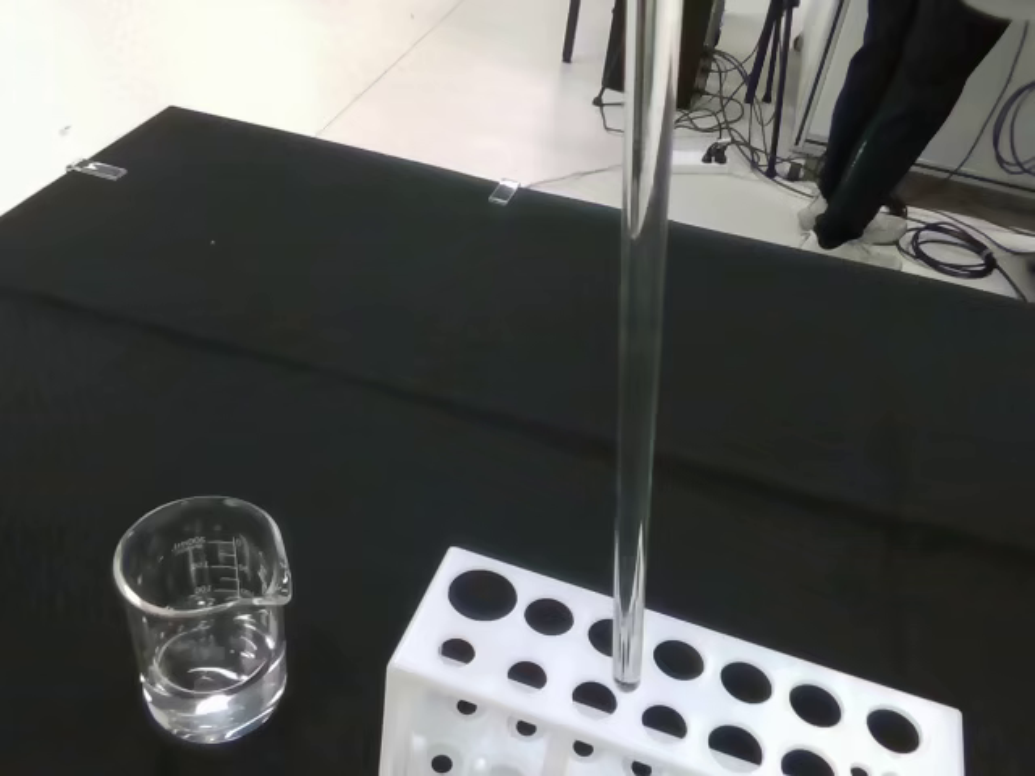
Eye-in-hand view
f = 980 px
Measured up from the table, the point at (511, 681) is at three inches.
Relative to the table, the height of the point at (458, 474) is zero inches.
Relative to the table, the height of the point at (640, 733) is four inches.
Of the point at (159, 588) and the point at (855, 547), the point at (159, 588) is higher.
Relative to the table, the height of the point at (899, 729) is three inches.
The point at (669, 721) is three inches above the table.
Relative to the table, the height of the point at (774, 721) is four inches.
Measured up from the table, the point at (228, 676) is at two inches.
